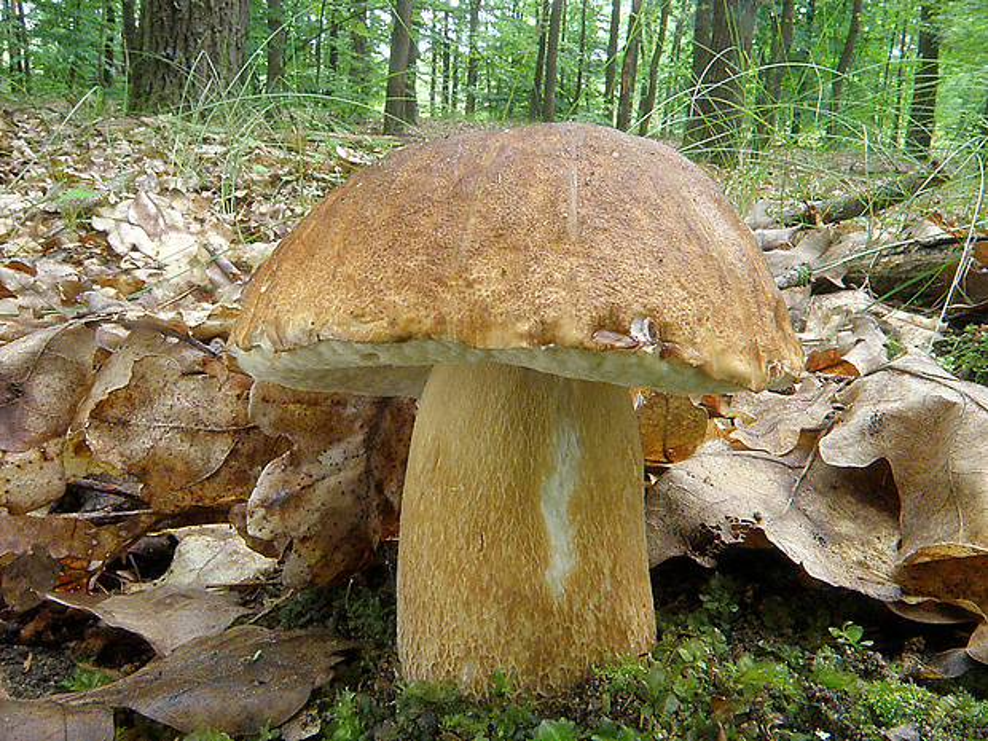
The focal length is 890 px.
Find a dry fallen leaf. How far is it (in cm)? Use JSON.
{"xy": [227, 679], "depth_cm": 22.1}
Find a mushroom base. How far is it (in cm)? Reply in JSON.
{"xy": [520, 529], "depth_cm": 21.5}
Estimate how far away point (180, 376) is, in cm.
28.2
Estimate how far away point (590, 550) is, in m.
0.220
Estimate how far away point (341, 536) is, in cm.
26.8
